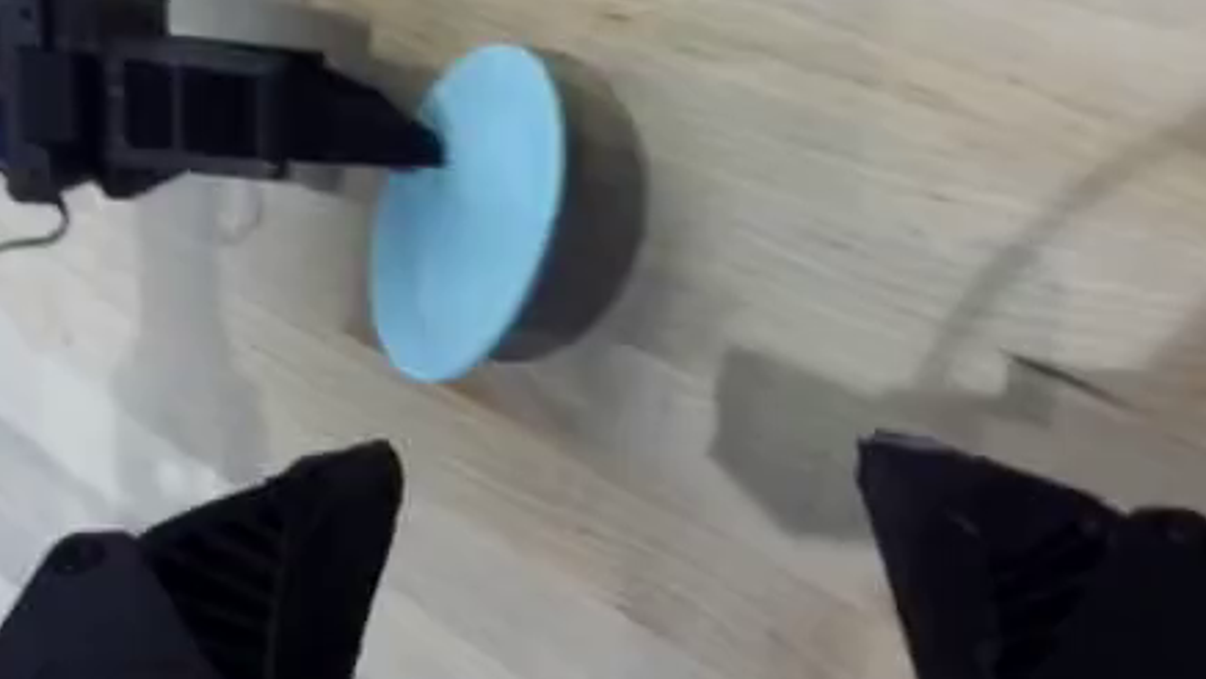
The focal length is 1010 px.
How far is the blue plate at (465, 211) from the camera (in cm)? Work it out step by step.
Actual size ≈ 11.3 cm
Edges: (414, 376), (522, 51)
Size in pixels = √((522 - 414)² + (376 - 51)²) = 342 px
Depth = focal length × actual size / size in pixels = 1010 × 11.3 / 342 = 33.4 cm
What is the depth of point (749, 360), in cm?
32.2
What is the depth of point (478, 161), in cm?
34.5
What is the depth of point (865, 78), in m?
0.293
